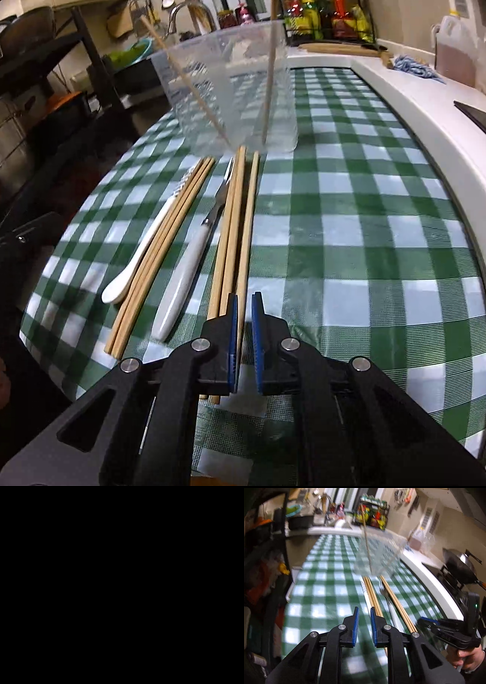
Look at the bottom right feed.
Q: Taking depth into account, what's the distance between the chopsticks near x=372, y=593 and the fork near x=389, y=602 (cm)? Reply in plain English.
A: They're about 5 cm apart.
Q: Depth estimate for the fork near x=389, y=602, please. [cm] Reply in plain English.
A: It's about 24 cm away.
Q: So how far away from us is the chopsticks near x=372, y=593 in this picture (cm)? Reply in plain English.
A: It's about 25 cm away.
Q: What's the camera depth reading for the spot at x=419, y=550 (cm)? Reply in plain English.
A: Estimated at 78 cm.
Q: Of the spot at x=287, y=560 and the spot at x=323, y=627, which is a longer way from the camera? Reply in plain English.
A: The spot at x=287, y=560, I'd say.
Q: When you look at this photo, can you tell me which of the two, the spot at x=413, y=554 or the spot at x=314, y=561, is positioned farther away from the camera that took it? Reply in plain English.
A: It's the spot at x=413, y=554.
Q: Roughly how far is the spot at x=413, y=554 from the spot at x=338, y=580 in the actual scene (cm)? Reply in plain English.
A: ~54 cm
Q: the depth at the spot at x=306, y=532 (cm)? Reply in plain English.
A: Maybe 49 cm.
